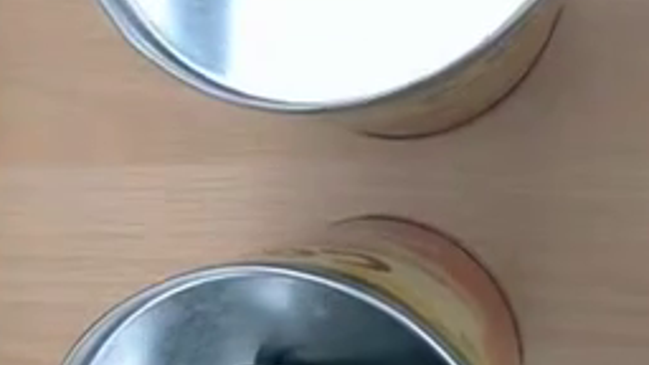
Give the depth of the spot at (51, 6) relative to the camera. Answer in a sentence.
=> The z-distance from the camera to the spot at (51, 6) is 21.3 centimetres.
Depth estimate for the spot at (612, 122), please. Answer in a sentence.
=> The spot at (612, 122) is at a depth of 18.9 centimetres.
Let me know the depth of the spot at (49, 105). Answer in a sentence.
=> The camera sees the spot at (49, 105) at a depth of 21.4 centimetres.
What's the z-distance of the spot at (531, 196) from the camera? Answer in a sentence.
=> The camera's distance to the spot at (531, 196) comes out to 19.2 centimetres.
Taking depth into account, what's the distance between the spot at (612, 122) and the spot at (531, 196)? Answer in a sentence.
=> The 3D distance between the spot at (612, 122) and the spot at (531, 196) comes to 2.2 centimetres.
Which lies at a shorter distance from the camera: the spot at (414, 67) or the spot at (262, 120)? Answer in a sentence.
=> Of the two, the spot at (414, 67) and the spot at (262, 120), the one nearest the camera is the spot at (414, 67).
